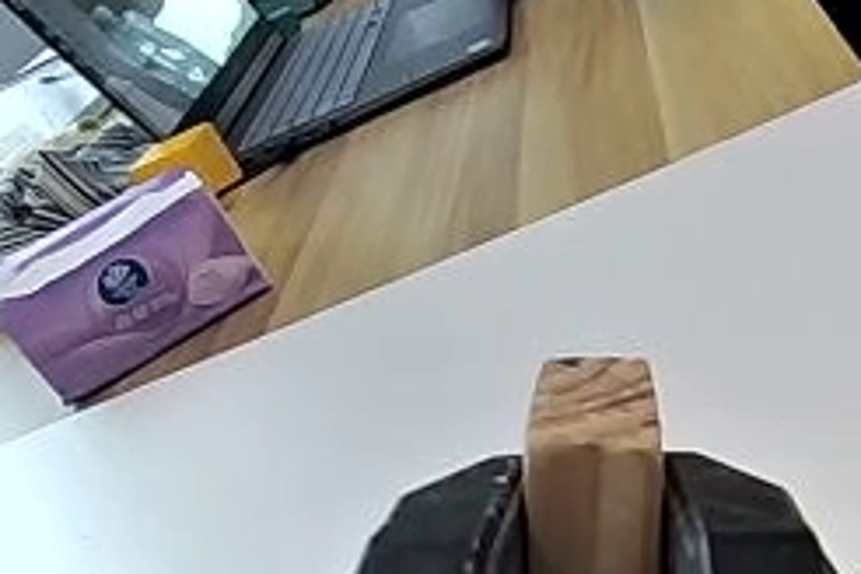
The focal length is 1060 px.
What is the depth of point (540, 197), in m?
0.53
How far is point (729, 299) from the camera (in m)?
0.35
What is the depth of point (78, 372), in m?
0.56
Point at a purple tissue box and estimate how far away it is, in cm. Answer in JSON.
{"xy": [155, 264], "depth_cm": 55.1}
